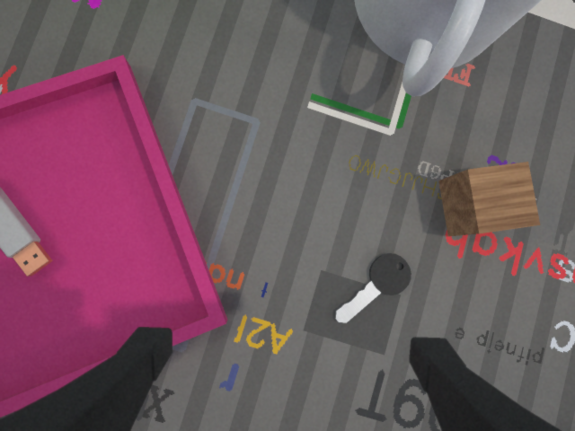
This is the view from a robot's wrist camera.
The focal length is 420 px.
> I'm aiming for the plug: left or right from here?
Going by the photo, left.
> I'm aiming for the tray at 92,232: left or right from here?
Going by the photo, left.
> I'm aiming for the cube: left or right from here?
Going by the photo, right.
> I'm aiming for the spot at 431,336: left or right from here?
Going by the photo, right.
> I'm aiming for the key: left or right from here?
Going by the photo, right.
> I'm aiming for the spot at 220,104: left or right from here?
Going by the photo, left.
